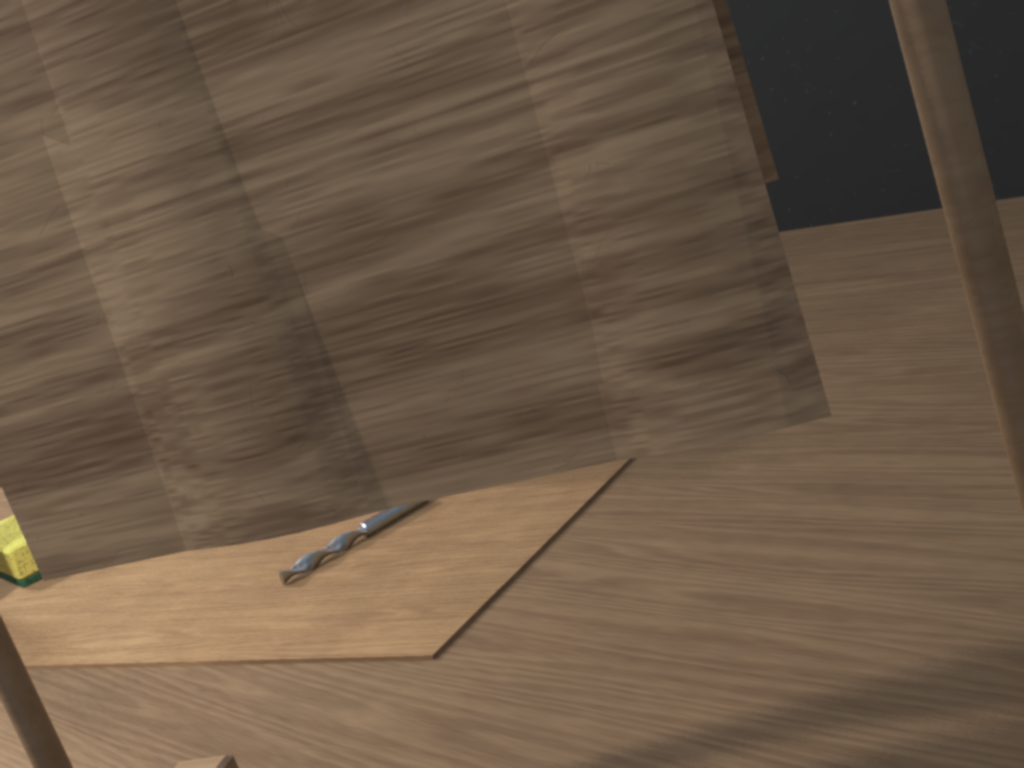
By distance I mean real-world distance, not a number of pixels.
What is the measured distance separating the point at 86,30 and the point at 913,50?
0.236 metres

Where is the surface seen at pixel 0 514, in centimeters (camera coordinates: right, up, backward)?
(-49.7, -12.7, -129.5)

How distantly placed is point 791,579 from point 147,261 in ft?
1.077

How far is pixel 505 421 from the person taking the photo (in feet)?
1.294

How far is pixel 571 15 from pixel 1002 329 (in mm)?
140

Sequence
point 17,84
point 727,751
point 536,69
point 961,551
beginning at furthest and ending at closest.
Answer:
1. point 961,551
2. point 727,751
3. point 17,84
4. point 536,69

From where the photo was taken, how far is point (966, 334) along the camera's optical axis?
839 mm

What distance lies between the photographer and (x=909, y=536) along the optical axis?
23.67 inches

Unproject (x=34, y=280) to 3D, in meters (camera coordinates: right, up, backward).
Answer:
(-0.154, 0.033, -0.430)

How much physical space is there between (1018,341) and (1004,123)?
0.837 metres

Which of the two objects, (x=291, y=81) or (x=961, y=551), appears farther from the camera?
(x=961, y=551)

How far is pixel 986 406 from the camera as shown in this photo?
2.348 ft

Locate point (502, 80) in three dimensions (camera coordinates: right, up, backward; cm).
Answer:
(-0.3, 8.2, -36.2)

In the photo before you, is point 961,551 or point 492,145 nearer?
point 492,145

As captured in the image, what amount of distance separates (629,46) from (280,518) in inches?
7.26

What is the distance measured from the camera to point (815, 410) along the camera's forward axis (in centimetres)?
36.3

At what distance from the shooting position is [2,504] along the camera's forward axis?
133.7 centimetres

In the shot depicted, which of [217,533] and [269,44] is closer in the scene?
[269,44]

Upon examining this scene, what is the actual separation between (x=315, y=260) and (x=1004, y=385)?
0.197 m

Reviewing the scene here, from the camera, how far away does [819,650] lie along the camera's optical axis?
1.749 ft

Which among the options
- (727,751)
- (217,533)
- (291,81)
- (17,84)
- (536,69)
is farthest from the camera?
(727,751)

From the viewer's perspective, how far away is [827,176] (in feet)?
4.125

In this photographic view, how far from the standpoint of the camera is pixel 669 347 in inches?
14.50
